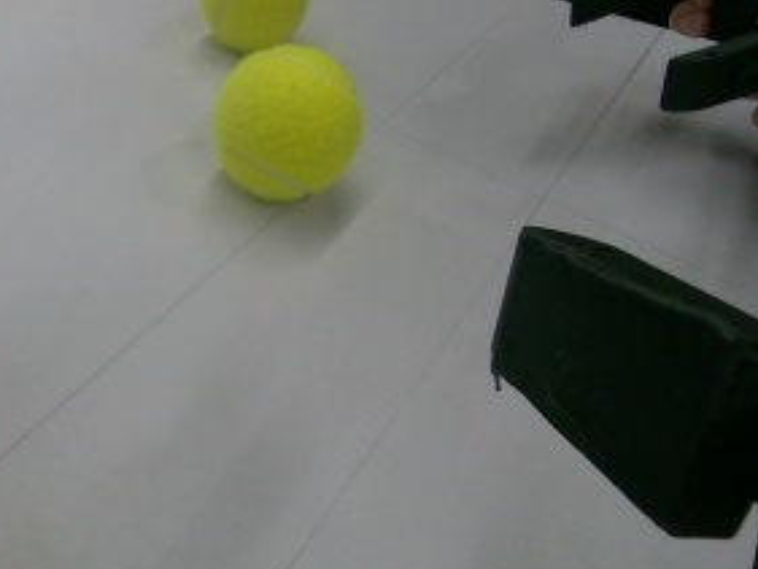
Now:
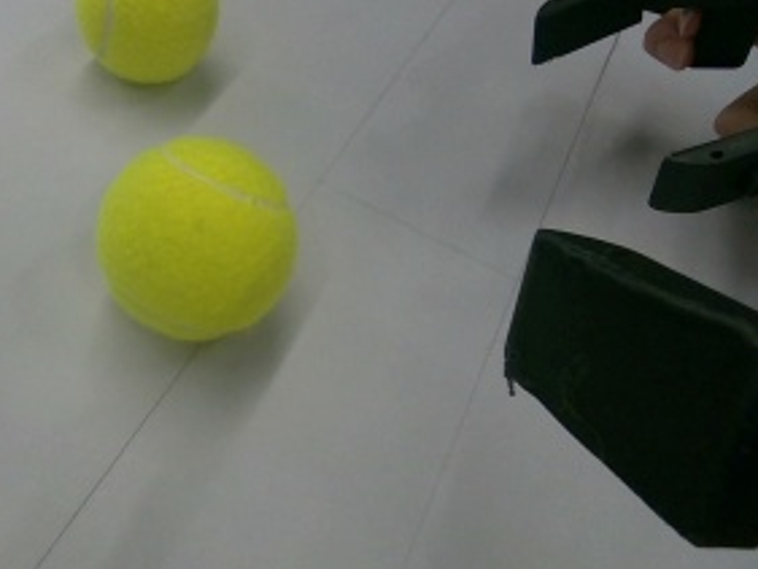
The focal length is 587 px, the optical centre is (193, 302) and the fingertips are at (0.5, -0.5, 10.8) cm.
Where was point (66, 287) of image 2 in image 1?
[180, 168]
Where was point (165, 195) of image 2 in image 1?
[271, 69]
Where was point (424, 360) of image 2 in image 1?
[459, 240]
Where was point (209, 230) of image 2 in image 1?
[300, 91]
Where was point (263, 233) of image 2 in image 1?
[338, 102]
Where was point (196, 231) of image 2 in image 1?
[291, 91]
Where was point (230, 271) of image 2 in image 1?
[312, 123]
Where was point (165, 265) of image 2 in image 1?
[266, 117]
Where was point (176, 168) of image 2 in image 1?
[280, 53]
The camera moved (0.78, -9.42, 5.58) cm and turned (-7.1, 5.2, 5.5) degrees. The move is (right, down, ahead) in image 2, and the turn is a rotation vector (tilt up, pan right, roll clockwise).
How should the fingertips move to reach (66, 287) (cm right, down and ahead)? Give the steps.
Match in image 1: (180, 168)
Lens distortion: small
Without the rotation = (180, 168) rotated by (7.1, -5.2, -5.5) degrees = (108, 92)
Parallax in y = 92 - 287 = -195 px
Pixels from centre = 92 - 302 = -210 px
Depth = (focal length × move down - pixels from centre × move ahead) / parallax = (587 × (-9.42) - (-210) × 5.58) / (-195) = (-5529.54 - (-1171.8)) / (-195) = -4357.74 / (-195) = 22.3 cm
Right of the camera = (x - centre x) × depth / focal length = (66 - 193) × 22.3 / 587 = -4.8 cm
Down from the camera = (y - centre y) × depth / focal length = (287 - 302) × 22.3 / 587 = -0.6 cm
Offset = (right, down, depth) - fingertips = (-4.8, -0.6, 22.3) - (0.5, -0.5, 10.8) = (-5.3, -0.1, 11.5) cm
Would closing now pinch that exact spot? no
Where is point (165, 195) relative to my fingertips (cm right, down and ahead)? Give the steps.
Match in image 1: (271, 69)
Lens distortion: small
Without the rotation = (271, 69) rotated by (7.1, -5.2, -5.5) degrees = (193, -22)
Parallax in y = -22 - 195 = -217 px
Pixels from centre = -22 - 302 = -324 px
Depth = (focal length × move down - pixels from centre × move ahead) / parallax = (587 × (-9.42) - (-324) × 5.58) / (-217) = (-5529.54 - (-1807.92)) / (-217) = -3721.62 / (-217) = 17.2 cm
Right of the camera = (x - centre x) × depth / focal length = (165 - 193) × 17.2 / 587 = -0.8 cm
Down from the camera = (y - centre y) × depth / focal length = (195 - 302) × 17.2 / 587 = -3.1 cm
Offset = (right, down, depth) - fingertips = (-0.8, -3.1, 17.2) - (0.5, -0.5, 10.8) = (-1.3, -2.6, 6.4) cm
Would closing now pinch that exact spot? no
